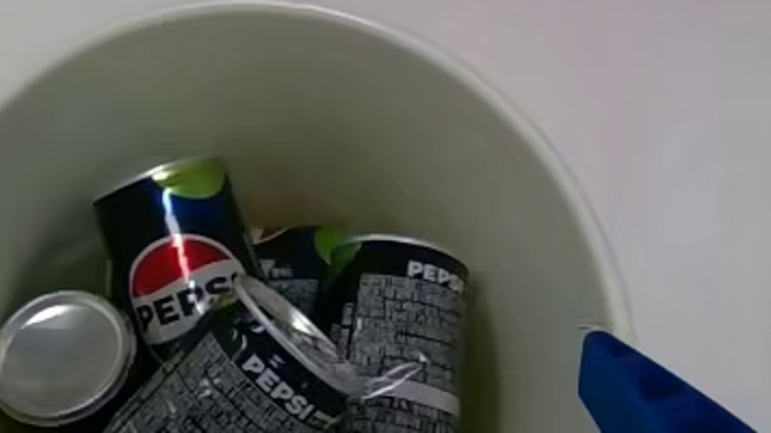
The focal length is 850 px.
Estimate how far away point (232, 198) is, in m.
0.316
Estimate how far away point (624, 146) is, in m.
0.510
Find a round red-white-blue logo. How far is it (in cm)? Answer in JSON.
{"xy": [170, 286], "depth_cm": 29.6}
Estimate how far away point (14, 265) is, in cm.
30.1
